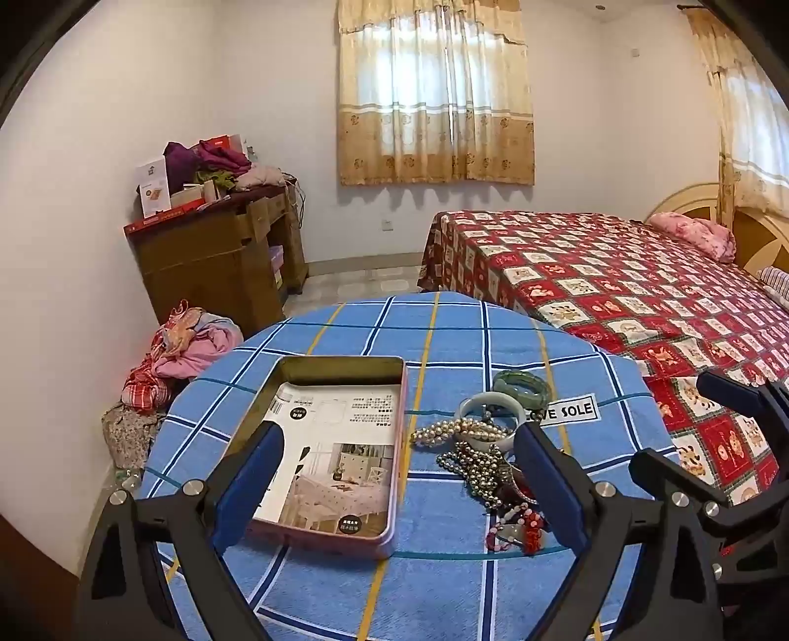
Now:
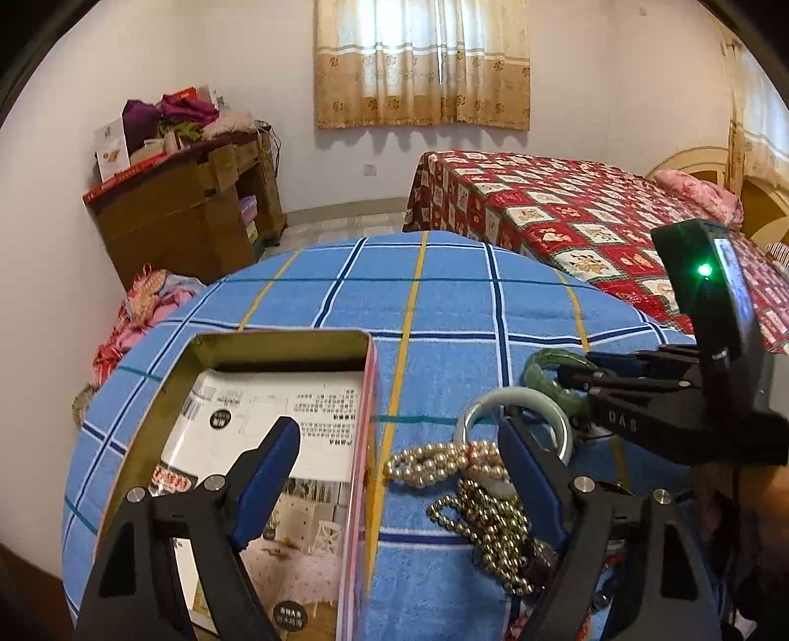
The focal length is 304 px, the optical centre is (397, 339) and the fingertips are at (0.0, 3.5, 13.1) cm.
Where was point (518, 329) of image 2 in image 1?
[499, 360]
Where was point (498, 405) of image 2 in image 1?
[482, 404]
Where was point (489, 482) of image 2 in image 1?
[473, 441]
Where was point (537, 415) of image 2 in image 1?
[507, 410]
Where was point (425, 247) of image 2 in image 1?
[437, 305]
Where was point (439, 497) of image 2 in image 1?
[444, 452]
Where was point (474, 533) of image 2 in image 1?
[465, 472]
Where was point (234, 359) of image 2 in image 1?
[308, 376]
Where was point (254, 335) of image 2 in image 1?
[325, 358]
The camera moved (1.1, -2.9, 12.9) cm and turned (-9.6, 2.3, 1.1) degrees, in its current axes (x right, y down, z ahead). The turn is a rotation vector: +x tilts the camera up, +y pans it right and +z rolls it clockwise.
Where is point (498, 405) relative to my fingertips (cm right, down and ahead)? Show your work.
Same point in image 1: (482, 404)
Lens distortion: small
Without the rotation = (482, 404) rotated by (9.6, -2.3, -1.1) degrees = (468, 350)
Disparity in y = 350 − 405 = -55 px
Pixels from centre = 350 − 339 = 11 px
Depth = (focal length × move down − pixels from centre × move ahead) / disparity = (304 × (-2.9) − 11 × 12.9) / (-55) = (-881.6 − 141.9) / (-55) = -1023.5 / (-55) = 18.6 cm
Right of the camera ≈ 6.5 cm
Down from the camera ≈ 4.2 cm
From the fingertips = (right, down, depth) − fingertips = (6.5, 4.2, 18.6) − (0.0, 3.5, 13.1) = (6.5, 0.7, 5.5) cm
Between the fingers? no
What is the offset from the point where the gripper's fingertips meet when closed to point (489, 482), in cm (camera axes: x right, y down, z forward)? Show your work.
Same point in image 1: (473, 441)
Lens distortion: significant, but it mostly cancels in the depth
Without the rotation = (473, 441) rotated by (9.6, -2.3, -1.1) degrees = (459, 385)
Disparity in y = 385 − 482 = -97 px
Pixels from centre = 385 − 339 = 46 px
Depth = (focal length × move down − pixels from centre × move ahead) / disparity = (304 × (-2.9) − 46 × 12.9) / (-97) = (-881.6 − 593.4) / (-97) = -1475 / (-97) = 15.2 cm
Right of the camera ≈ 5.2 cm
Down from the camera ≈ 8.0 cm
From the fingertips = (right, down, depth) − fingertips = (5.2, 8.0, 15.2) − (0.0, 3.5, 13.1) = (5.2, 4.5, 2.1) cm
Between the fingers? no
